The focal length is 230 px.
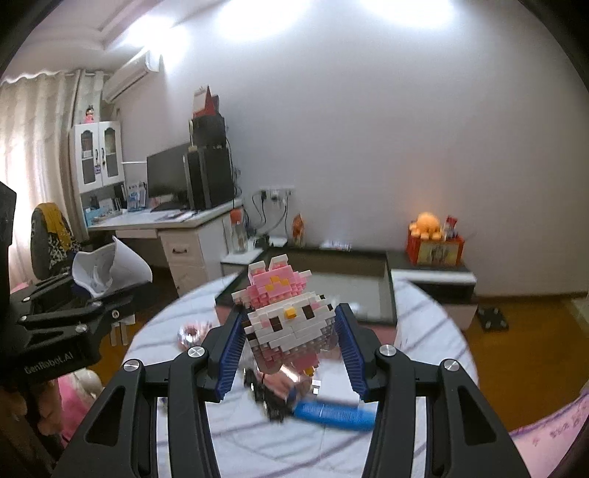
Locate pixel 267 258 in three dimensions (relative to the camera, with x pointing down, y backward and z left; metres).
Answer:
(0.015, -0.524, 0.053)

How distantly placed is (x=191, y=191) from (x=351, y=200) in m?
0.944

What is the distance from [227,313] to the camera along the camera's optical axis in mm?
342

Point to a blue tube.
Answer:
(331, 413)

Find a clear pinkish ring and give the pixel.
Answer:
(191, 332)

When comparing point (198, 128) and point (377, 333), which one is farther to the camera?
point (198, 128)

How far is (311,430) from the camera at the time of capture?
0.186m

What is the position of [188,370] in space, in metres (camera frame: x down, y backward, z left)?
(0.040, -0.063, 0.034)

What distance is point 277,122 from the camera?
1.235 metres

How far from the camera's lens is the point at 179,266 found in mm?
1198

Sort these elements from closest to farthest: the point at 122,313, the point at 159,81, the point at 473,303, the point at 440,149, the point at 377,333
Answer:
the point at 122,313
the point at 377,333
the point at 473,303
the point at 440,149
the point at 159,81

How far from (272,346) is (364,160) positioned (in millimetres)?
1311

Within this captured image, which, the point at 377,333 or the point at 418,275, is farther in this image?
the point at 418,275

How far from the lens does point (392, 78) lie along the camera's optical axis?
92.4 centimetres

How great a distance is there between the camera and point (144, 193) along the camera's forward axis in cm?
174.5

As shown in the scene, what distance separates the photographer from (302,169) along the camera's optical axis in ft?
4.318

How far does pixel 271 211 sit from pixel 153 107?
1466 millimetres

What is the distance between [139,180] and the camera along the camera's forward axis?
177.2 centimetres

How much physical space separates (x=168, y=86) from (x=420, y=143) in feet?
6.309
